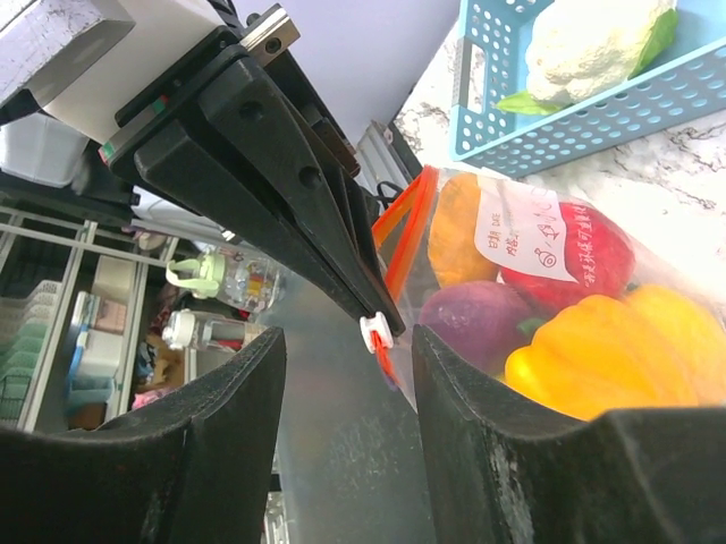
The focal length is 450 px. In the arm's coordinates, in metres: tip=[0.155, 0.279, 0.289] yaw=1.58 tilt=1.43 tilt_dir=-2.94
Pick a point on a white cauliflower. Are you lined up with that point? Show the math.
White cauliflower: at (588, 42)
Spot straight below the gripper: (566, 379)
Gap right in the image ~ 0.037 m
Gap up in the image ~ 0.258 m
Image right, in the arm's axes = (cos(yaw), sin(yaw)) = (cos(1.58), sin(1.58)) = (-0.009, 1.000)
Image up, in the arm's axes = (-sin(yaw), cos(yaw)) = (-1.000, -0.009)
Move = gap right * image right + gap up * image up = 0.037 * (-0.009, 1.000) + 0.258 * (-1.000, -0.009) = (-0.258, 0.035) m
New position = tip + move = (0.155, 0.279) + (-0.258, 0.035) = (-0.103, 0.314) m
Distance to move = sqrt((-0.258)**2 + 0.035**2) = 0.260 m
Lined up (within 0.02 m)? 0.260 >= 0.02, so no
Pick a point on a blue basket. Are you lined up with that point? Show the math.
Blue basket: at (682, 90)
Spot straight below the gripper: (566, 379)
Gap right in the image ~ 0.072 m
Gap up in the image ~ 0.191 m
Image right, in the arm's axes = (cos(yaw), sin(yaw)) = (cos(1.58), sin(1.58)) = (-0.009, 1.000)
Image up, in the arm's axes = (-sin(yaw), cos(yaw)) = (-1.000, -0.009)
Move = gap right * image right + gap up * image up = 0.072 * (-0.009, 1.000) + 0.191 * (-1.000, -0.009) = (-0.192, 0.070) m
New position = tip + move = (0.155, 0.279) + (-0.192, 0.070) = (-0.037, 0.349) m
Distance to move = sqrt((-0.192)**2 + 0.070**2) = 0.204 m
Lined up (within 0.02 m)? 0.204 >= 0.02, so no
